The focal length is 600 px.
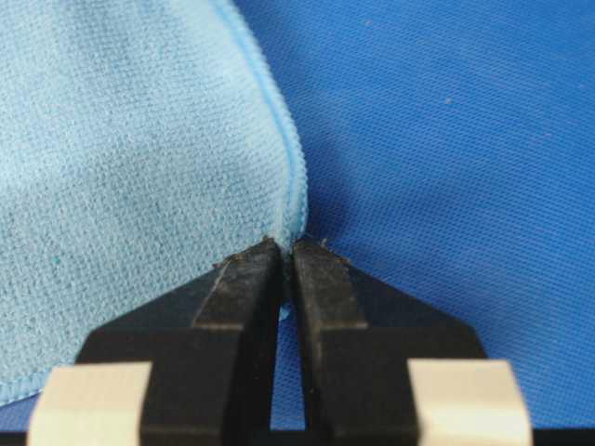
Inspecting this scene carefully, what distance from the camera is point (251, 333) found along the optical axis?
0.09 m

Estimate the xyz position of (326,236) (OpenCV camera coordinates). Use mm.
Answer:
(9, 1, 169)

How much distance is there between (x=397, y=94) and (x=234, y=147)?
0.167ft

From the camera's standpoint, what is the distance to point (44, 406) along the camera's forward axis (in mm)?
73

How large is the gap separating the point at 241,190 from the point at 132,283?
0.124ft

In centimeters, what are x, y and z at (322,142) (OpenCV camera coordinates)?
(0.8, -2.5, 17.3)

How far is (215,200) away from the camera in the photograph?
0.16 metres

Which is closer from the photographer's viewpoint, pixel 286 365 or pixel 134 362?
pixel 134 362

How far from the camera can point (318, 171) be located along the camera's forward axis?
0.17m

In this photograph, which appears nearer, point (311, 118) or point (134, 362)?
point (134, 362)

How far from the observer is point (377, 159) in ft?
0.57

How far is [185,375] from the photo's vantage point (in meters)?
0.08

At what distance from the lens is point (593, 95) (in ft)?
0.59

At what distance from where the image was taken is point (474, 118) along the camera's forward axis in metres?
0.18

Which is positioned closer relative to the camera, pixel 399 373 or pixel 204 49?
pixel 399 373

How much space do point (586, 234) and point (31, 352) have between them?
154 mm

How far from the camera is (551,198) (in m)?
0.17

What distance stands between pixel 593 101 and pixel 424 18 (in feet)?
0.18

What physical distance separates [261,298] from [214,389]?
0.096ft

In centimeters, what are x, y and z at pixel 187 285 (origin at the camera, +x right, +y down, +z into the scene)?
(-1.9, 1.0, 10.9)

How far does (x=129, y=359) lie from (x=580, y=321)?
0.14m
